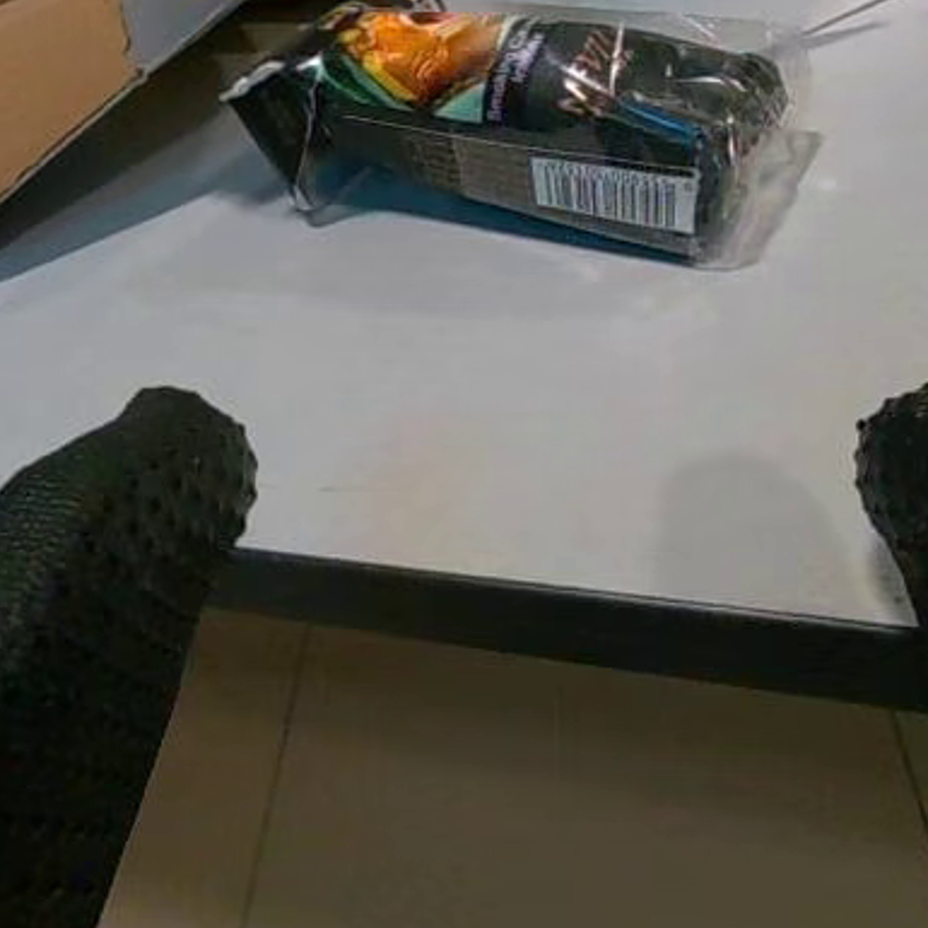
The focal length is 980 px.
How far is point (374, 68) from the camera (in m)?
0.20
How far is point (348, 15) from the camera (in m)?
0.21
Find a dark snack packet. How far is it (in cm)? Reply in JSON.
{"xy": [620, 131], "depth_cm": 17.5}
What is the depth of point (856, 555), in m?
0.13
